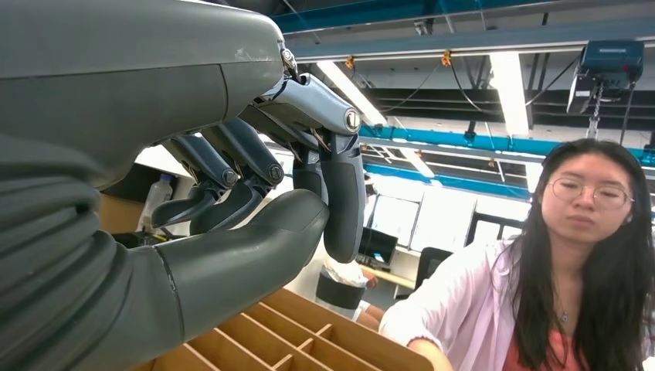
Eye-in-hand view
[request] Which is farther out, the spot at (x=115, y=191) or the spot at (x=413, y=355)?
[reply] the spot at (x=115, y=191)
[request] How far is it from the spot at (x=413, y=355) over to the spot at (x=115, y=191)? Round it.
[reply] 39 in
